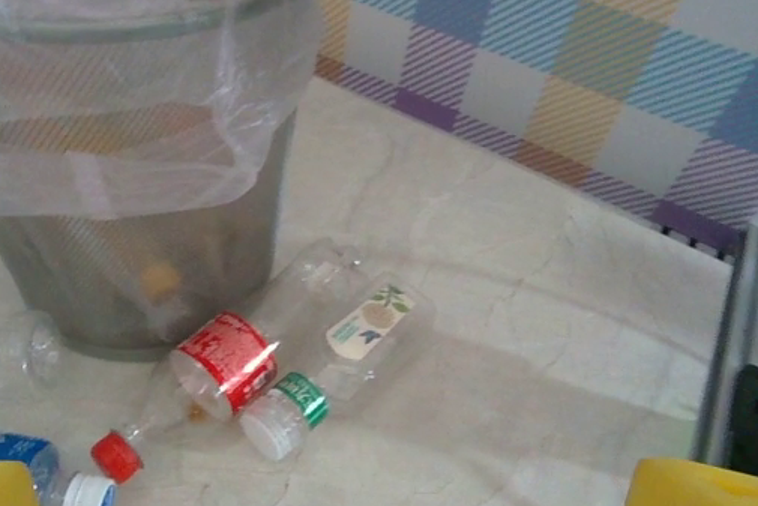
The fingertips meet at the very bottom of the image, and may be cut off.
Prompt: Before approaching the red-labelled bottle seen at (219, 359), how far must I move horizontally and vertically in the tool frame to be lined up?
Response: 0.071m to the left, then 0.153m down

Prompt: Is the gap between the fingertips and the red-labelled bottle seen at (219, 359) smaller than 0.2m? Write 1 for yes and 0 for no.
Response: 0

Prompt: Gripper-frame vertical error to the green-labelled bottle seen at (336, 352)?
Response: 0.159m down

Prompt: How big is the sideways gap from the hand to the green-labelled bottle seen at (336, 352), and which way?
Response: 0.007m to the right

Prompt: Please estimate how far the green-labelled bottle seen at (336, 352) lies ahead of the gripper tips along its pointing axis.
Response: about 0.275m

